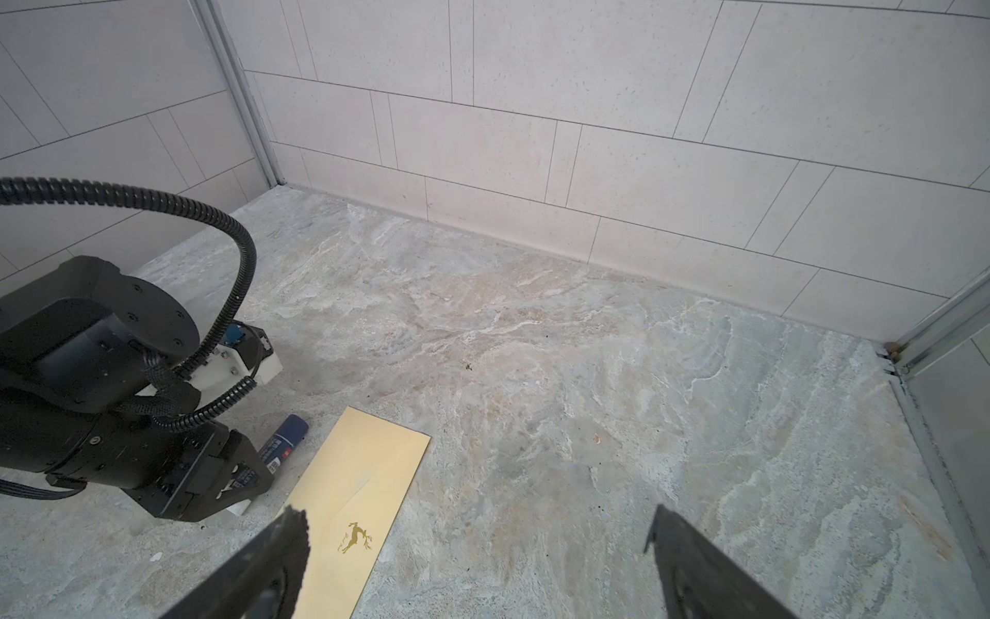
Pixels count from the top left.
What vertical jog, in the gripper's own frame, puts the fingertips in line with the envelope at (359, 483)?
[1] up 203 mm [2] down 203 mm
2
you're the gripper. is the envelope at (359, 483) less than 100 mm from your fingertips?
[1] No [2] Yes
1
